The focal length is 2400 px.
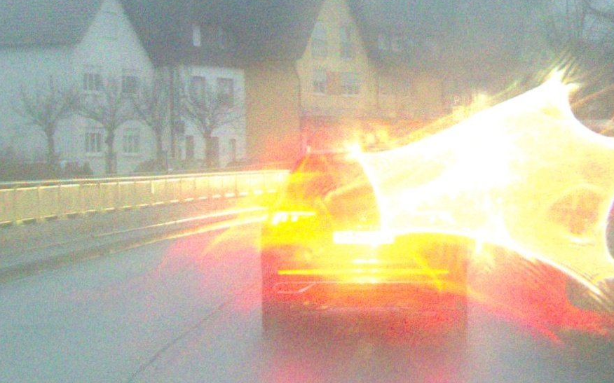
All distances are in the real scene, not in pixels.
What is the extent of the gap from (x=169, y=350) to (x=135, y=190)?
27.0 m

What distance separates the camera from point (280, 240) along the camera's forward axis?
789 inches

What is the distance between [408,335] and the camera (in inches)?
784

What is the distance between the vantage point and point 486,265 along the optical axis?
19972 millimetres

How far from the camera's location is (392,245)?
2000 centimetres

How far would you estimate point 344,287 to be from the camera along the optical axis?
65.4ft

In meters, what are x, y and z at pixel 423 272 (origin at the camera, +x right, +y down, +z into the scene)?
(0.97, 0.67, 19.94)

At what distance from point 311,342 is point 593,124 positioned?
82.2ft

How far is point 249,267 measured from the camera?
20.0 metres

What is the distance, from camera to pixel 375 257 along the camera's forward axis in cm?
2002

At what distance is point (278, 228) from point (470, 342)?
1851 millimetres

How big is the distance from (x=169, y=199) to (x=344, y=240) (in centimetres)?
3021

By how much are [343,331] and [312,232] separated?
863 millimetres

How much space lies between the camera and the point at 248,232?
20.0m

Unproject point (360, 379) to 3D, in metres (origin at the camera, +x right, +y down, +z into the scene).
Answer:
(0.44, 1.55, 19.93)

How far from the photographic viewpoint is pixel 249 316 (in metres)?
20.0

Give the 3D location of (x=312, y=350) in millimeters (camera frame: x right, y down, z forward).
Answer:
(44, 1314, 19960)

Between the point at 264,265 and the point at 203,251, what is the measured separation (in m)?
0.58
